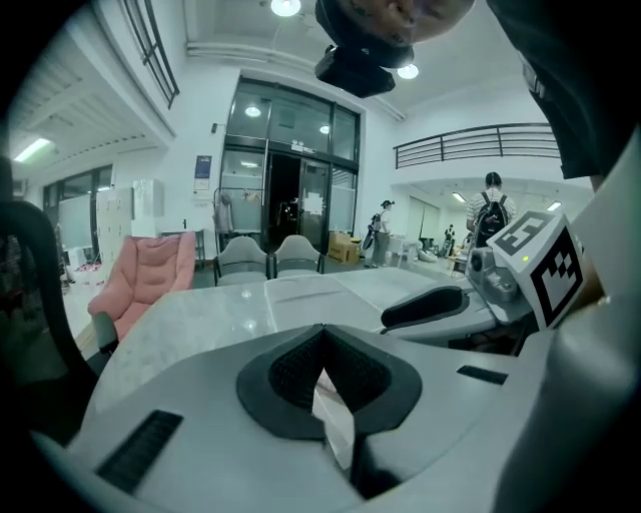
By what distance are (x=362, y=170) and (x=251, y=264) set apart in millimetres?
3805

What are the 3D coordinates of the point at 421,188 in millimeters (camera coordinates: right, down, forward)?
(3419, -2129, 4336)

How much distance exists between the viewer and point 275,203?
3317mm

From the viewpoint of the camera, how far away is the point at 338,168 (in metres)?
3.760

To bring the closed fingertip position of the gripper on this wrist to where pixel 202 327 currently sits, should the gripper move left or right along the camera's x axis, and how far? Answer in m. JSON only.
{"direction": "left", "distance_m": 0.292}

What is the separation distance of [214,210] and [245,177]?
0.963 m

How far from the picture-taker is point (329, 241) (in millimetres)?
3998

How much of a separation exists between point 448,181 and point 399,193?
1656 mm

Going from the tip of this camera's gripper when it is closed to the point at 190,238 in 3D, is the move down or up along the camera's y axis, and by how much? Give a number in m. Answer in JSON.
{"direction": "up", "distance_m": 0.152}

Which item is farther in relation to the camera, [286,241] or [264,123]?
[264,123]

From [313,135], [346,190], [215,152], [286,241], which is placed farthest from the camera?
[346,190]

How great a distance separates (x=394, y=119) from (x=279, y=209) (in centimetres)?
472.9

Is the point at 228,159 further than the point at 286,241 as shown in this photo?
Yes

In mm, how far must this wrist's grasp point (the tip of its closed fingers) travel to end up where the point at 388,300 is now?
497

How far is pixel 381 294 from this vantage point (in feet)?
1.858

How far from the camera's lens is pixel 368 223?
4.231 meters

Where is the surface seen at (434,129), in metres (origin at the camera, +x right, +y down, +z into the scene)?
(3.056, -3.273, 2.781)

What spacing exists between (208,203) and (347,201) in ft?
11.111

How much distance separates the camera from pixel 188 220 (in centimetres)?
231.3

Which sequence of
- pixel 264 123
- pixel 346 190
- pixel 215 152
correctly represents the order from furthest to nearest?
1. pixel 346 190
2. pixel 264 123
3. pixel 215 152

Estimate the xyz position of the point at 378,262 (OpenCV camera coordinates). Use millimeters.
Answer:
(1406, 250, 3515)

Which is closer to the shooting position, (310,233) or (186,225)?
(186,225)

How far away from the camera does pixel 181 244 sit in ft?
3.011

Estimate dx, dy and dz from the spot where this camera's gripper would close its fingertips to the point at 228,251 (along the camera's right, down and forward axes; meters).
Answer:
(-0.914, -0.050, 1.260)

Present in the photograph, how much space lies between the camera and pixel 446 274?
3.603 meters

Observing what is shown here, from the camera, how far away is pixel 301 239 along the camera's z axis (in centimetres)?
174.4

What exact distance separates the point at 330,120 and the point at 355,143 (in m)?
0.974
